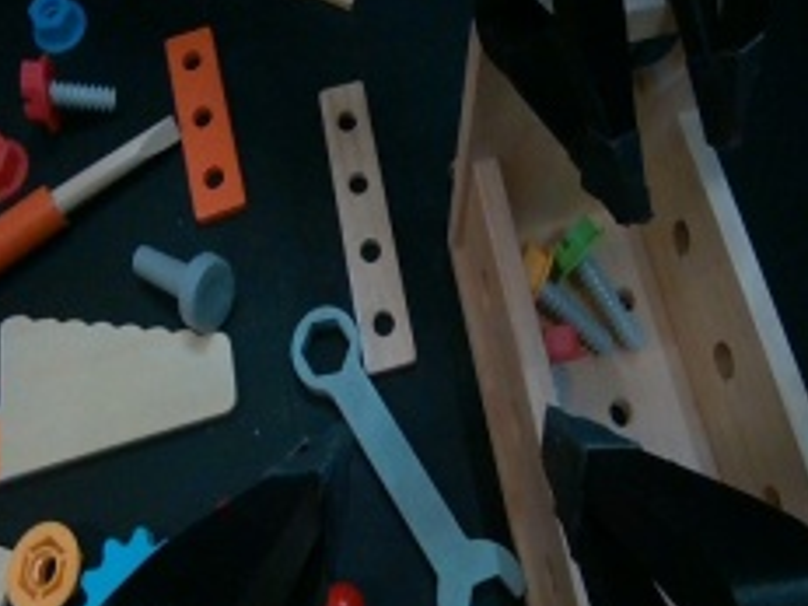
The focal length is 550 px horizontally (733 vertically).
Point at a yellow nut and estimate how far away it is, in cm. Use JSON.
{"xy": [43, 565], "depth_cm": 26.7}
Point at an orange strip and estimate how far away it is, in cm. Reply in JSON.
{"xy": [222, 180], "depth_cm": 33.3}
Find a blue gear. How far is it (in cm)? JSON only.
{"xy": [117, 558], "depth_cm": 26.3}
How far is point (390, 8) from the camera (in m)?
0.377
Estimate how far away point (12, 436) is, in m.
0.284
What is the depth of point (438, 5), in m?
0.379
